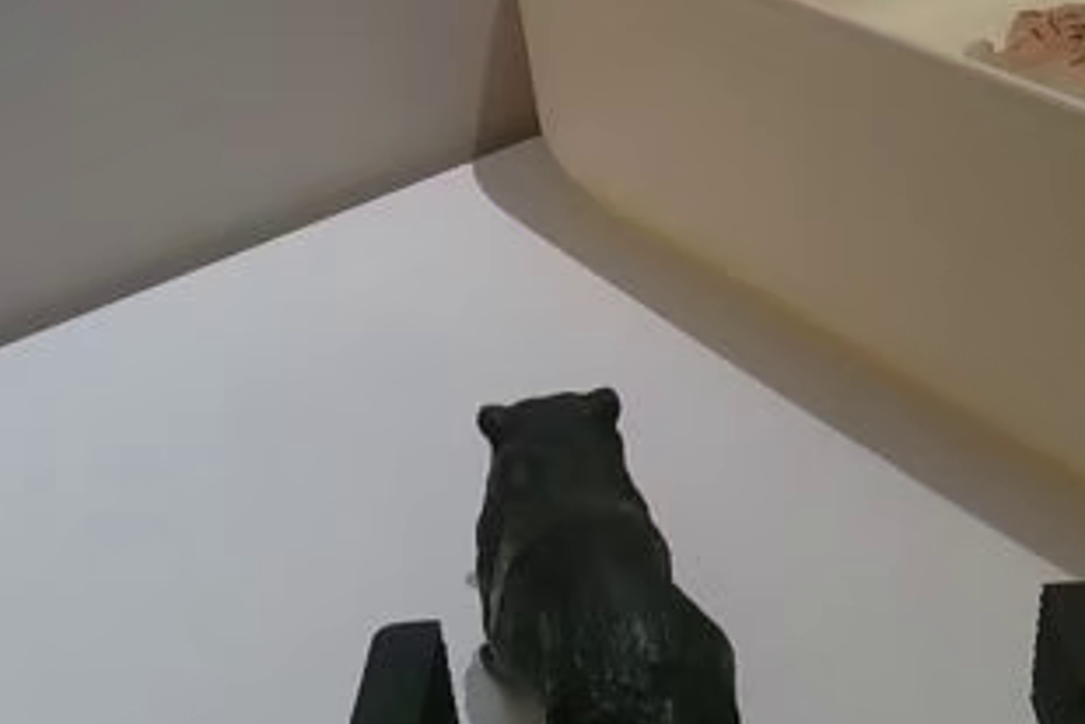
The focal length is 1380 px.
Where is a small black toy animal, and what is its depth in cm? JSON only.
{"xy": [589, 624], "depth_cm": 16.8}
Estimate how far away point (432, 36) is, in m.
0.34
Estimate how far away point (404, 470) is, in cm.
26.1
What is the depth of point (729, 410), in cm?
27.7
